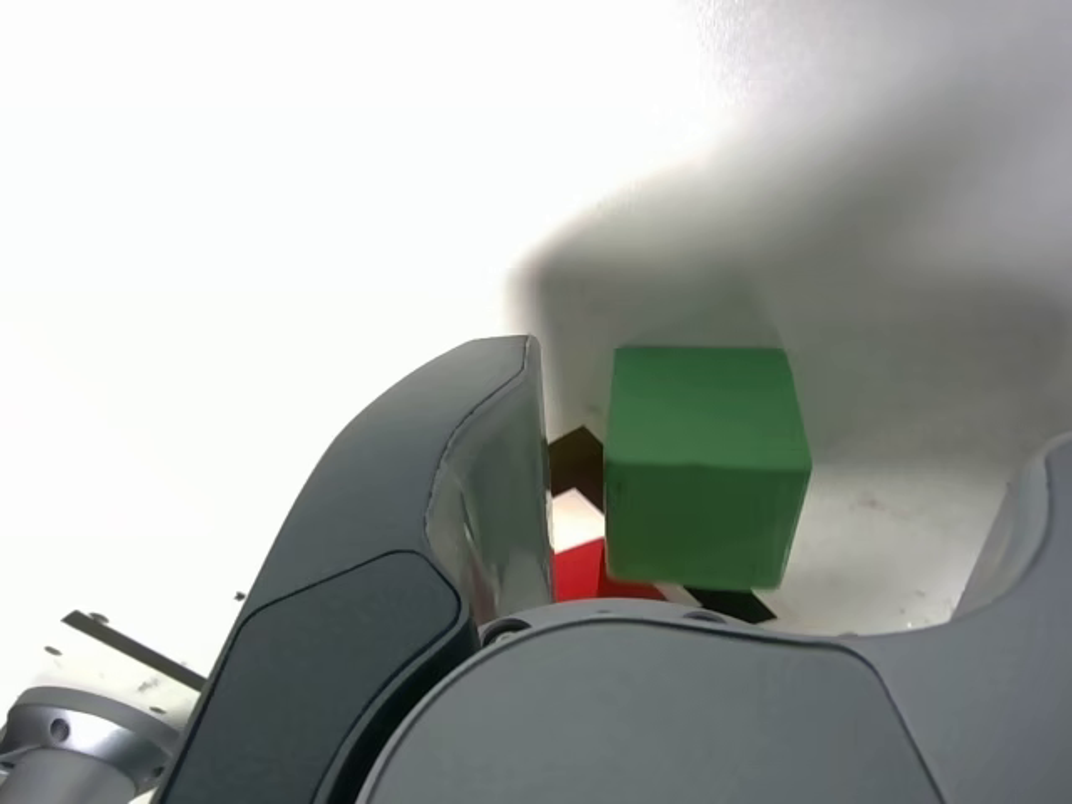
When a scanner sweeps this picture from top to bottom, does it reach the green cube located at (709, 461) earlier than the black strip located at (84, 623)?
Answer:
yes
To touch the black strip and then the green cube located at (709, 461), should the gripper travel to the right or left?
Answer:
right
To crop the black strip out of the photo while keeping the green cube located at (709, 461), which edge should you trim from: bottom or top?
Answer:
bottom
A robot computes the horizontal offset from the green cube located at (709, 461) to the black strip in image pixels, with x increasing rightward. Is that offset positive or negative?
Answer:
negative
If both were the same real size, which would look bigger in the photo: the black strip or the green cube located at (709, 461)?
Answer:
the green cube
